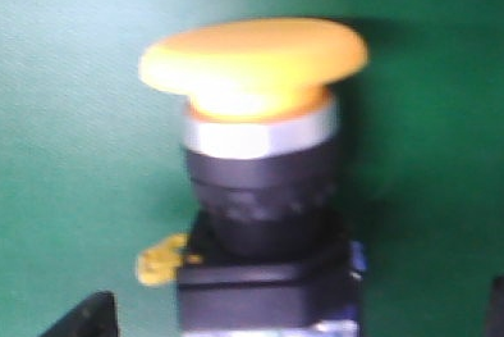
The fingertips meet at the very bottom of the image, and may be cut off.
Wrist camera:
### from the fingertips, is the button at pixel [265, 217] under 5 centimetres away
Yep.

